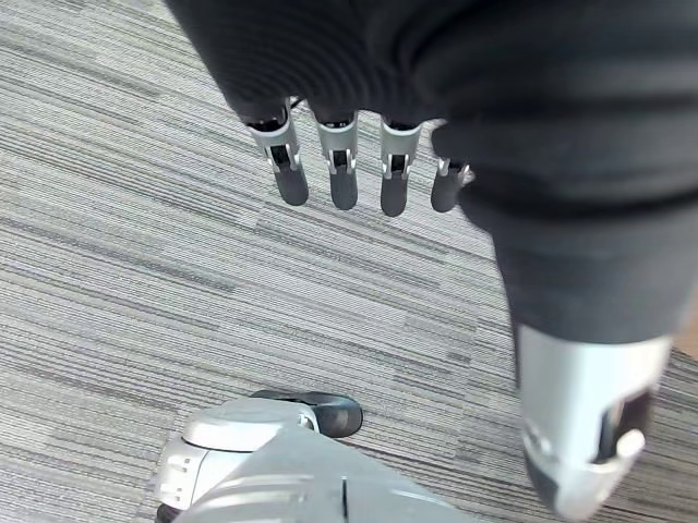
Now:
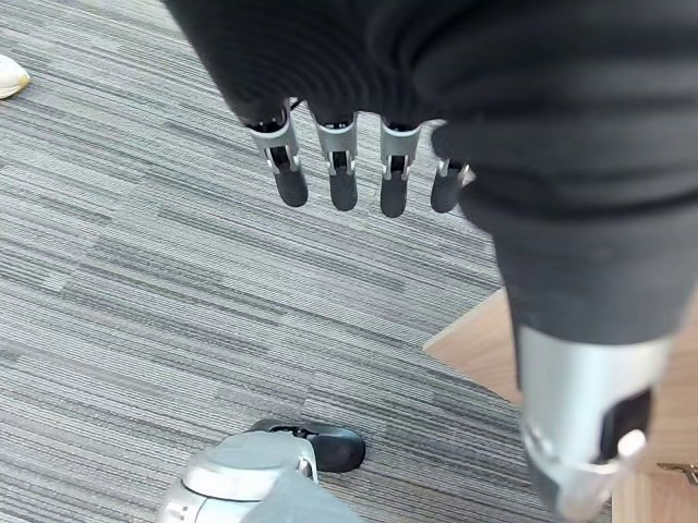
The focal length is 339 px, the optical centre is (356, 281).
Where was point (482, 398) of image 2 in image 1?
hidden
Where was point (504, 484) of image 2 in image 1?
hidden
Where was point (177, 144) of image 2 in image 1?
hidden
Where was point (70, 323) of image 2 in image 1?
[269, 258]
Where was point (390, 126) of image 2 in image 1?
on the gripper
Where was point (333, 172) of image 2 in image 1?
on the gripper
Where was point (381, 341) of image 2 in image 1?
hidden
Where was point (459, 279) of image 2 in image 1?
hidden
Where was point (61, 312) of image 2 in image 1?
[259, 247]
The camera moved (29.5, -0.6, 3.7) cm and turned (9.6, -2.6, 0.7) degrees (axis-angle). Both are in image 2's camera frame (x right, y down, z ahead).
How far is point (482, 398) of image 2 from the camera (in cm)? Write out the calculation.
In image 1: hidden, so can't triangulate
Depth by eye ≈ 52.7 cm
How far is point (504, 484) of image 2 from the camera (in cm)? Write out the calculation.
In image 1: hidden, so can't triangulate
Depth by eye ≈ 49.0 cm
